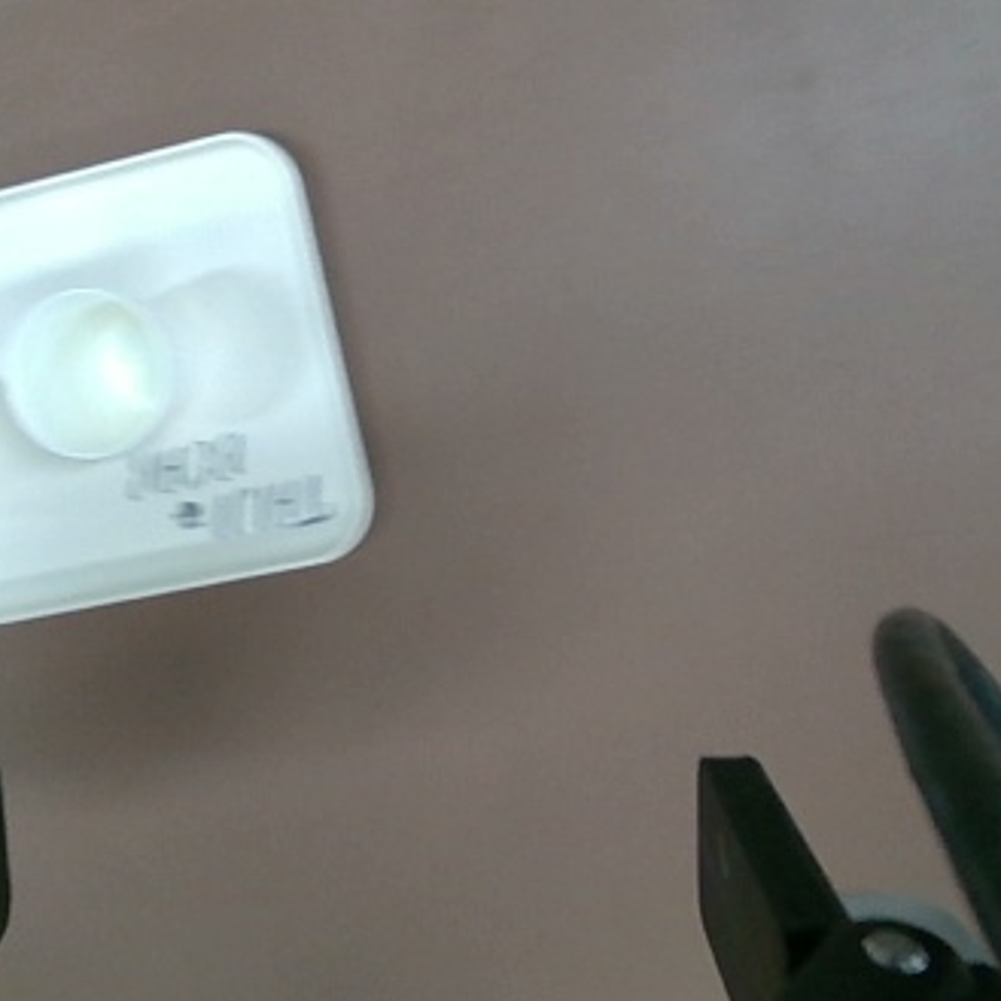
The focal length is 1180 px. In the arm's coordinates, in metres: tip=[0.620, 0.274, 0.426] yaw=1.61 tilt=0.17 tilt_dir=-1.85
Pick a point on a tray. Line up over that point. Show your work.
Tray: at (287, 497)
Spot straight below the gripper: (533, 413)
Gap right in the image: about -0.125 m
Gap up in the image: about -0.044 m
Image right, in the arm's axes = (cos(yaw), sin(yaw)) = (cos(1.61), sin(1.61)) = (-0.039, 0.999)
Image up, in the arm's axes = (-sin(yaw), cos(yaw)) = (-0.999, -0.039)
Move = gap right * image right + gap up * image up = -0.125 * (-0.039, 0.999) + (-0.044) * (-0.999, -0.039) = (0.049, -0.123) m
New position = tip + move = (0.620, 0.274) + (0.049, -0.123) = (0.669, 0.151) m
Distance to move = sqrt(0.049^2 + (-0.123)^2) = 0.132 m
Lined up before the move (within 0.02 m)? 0.132 >= 0.02, so no
